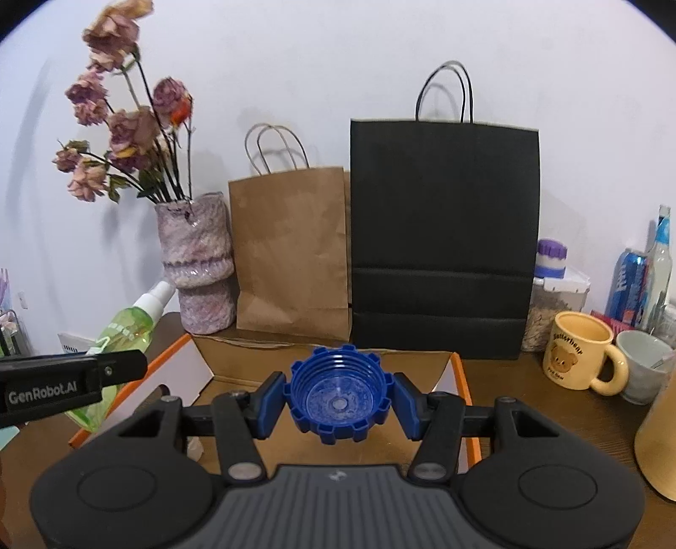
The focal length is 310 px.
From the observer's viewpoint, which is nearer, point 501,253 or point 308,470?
point 308,470

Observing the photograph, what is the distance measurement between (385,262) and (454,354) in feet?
0.512

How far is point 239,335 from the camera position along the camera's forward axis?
520mm

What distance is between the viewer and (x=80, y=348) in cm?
83.6

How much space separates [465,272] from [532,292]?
0.111m

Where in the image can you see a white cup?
(642,365)

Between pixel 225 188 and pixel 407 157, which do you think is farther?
pixel 225 188

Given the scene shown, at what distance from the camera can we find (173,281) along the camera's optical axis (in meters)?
0.471

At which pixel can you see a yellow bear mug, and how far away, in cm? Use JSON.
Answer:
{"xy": [576, 357], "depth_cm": 31.0}

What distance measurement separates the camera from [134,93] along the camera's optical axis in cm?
46.5

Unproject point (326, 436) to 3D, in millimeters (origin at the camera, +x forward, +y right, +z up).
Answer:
(118, -5, -53)

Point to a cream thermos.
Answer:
[659, 443]

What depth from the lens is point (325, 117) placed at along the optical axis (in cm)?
44.3

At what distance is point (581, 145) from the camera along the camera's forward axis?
1.184 ft

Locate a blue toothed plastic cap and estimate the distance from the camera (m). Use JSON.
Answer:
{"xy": [338, 392], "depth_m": 0.139}

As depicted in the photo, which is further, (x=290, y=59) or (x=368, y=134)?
(x=290, y=59)

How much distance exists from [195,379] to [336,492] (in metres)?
0.366

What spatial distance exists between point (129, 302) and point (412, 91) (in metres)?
0.802

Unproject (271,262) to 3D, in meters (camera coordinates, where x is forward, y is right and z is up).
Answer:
(0.490, -0.109, 0.069)

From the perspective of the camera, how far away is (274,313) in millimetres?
512

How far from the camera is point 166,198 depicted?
0.442 meters
